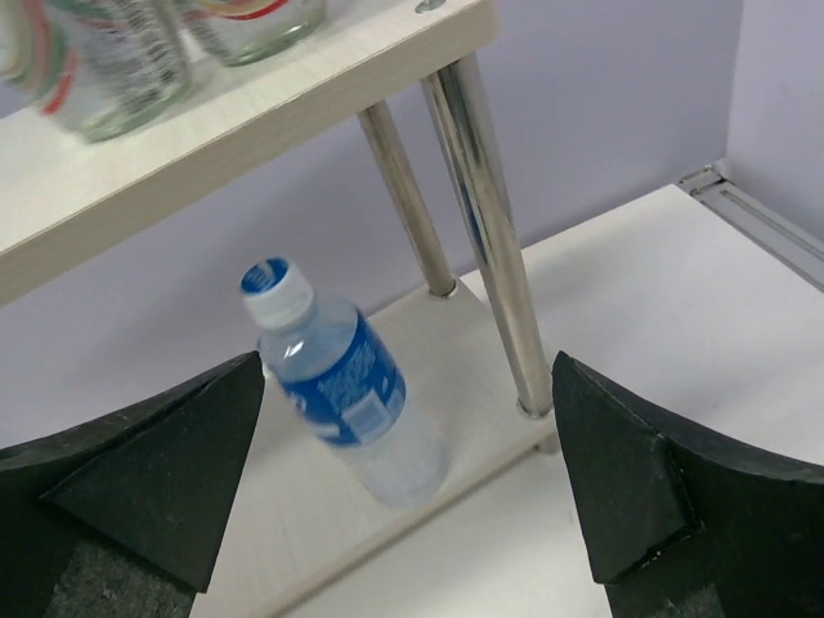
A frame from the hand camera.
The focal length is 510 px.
left/right shift for the shelf leg @ (x=376, y=119)	Left 3 centimetres.
